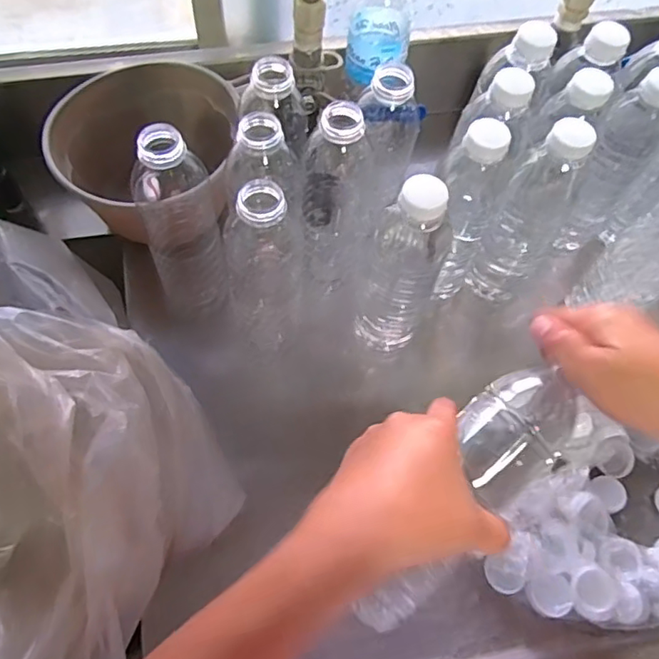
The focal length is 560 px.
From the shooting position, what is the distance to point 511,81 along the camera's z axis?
0.43m

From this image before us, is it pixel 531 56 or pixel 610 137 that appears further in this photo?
pixel 610 137

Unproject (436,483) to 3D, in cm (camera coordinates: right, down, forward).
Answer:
(5.9, 8.5, 31.4)

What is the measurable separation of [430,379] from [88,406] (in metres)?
0.35

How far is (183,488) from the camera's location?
0.45m

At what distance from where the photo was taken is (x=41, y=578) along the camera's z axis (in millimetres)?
381

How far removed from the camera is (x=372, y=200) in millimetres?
519

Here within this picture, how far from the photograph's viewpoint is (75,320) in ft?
1.40

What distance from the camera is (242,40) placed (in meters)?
0.67

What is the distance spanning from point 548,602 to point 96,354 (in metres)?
0.39

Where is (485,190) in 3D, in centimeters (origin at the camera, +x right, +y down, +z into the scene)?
(14.4, -12.9, 52.3)

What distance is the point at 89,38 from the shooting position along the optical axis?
2.163 feet

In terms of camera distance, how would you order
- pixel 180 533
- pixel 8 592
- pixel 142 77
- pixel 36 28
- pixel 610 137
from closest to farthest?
1. pixel 8 592
2. pixel 180 533
3. pixel 610 137
4. pixel 142 77
5. pixel 36 28

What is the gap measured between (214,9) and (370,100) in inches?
11.46

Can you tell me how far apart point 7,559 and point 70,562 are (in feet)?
0.18

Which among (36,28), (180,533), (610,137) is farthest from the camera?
(36,28)

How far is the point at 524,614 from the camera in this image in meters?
0.47

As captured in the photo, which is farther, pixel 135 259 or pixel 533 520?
pixel 135 259

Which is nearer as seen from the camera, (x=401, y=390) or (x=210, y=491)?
(x=210, y=491)

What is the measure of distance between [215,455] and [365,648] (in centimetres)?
19.0

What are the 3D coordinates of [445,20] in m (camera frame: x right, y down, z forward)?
(0.140, -0.374, 0.682)

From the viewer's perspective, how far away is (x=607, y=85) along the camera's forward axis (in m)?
0.44

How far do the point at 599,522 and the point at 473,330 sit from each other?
0.23m
